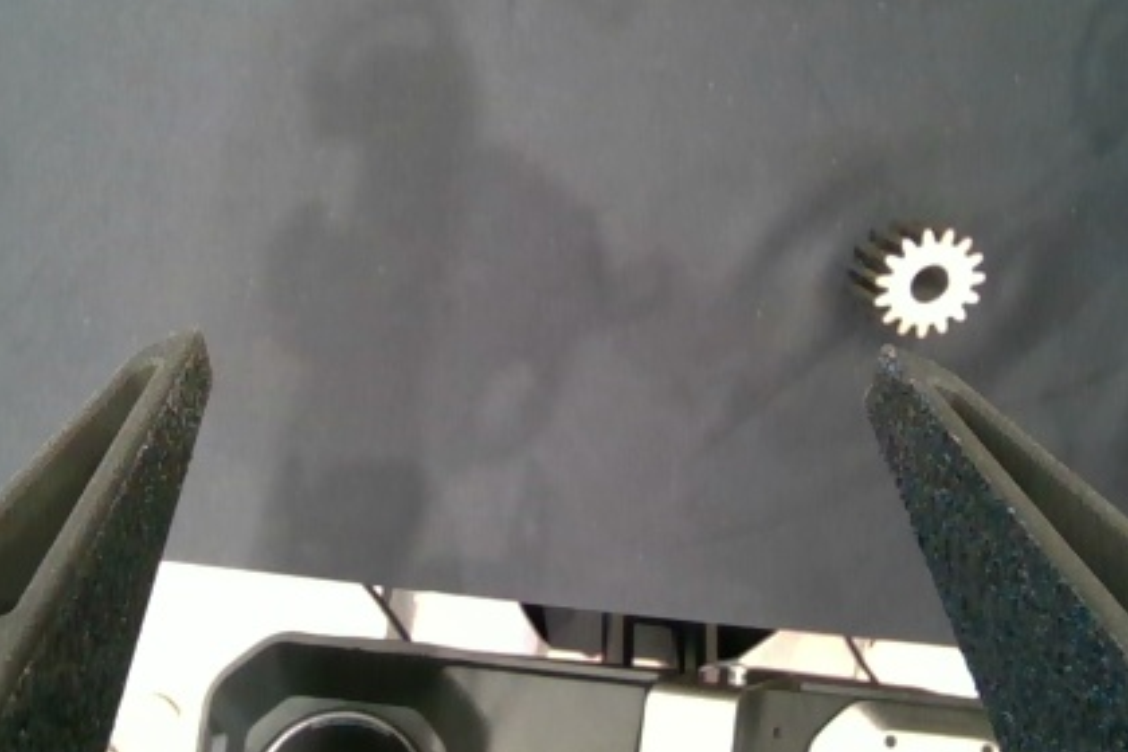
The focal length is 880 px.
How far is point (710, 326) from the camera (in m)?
0.359
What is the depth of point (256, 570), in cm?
39.3
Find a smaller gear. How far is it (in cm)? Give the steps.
Pixel: (917, 275)
Endpoints: (918, 229), (918, 337)
Size in the image = 337 - 229 = 108 px
True size ~ 4.1 cm
Depth = focal length * true size / size in the image = 880 * 4.1 / 108 = 33.4 cm
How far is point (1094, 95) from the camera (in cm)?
33.1
